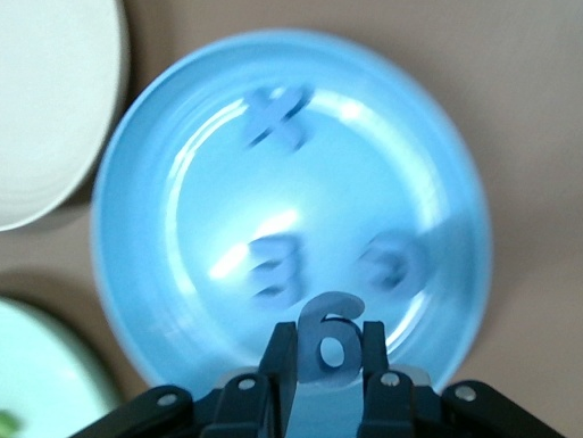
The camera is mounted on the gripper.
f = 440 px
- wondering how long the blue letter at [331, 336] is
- My estimate is 29 mm.
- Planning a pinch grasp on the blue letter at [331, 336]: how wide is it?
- About 20 mm.
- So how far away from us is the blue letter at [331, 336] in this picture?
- 138 mm or so.
